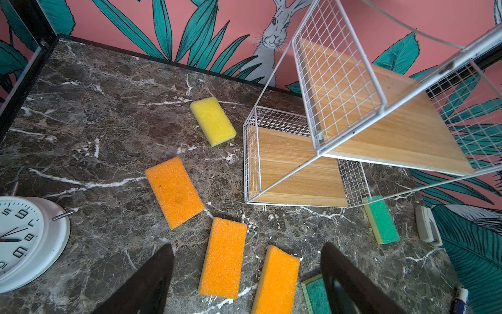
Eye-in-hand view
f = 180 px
Report the depth value at the orange sponge at (x=178, y=198). A rough figure will do. Answer in a sentence. Its depth is about 34 centimetres.
What's the end-to-end length of the orange sponge at (x=178, y=198)? A rough figure will do. Answer in a sentence. I make the orange sponge at (x=178, y=198) about 11 centimetres.
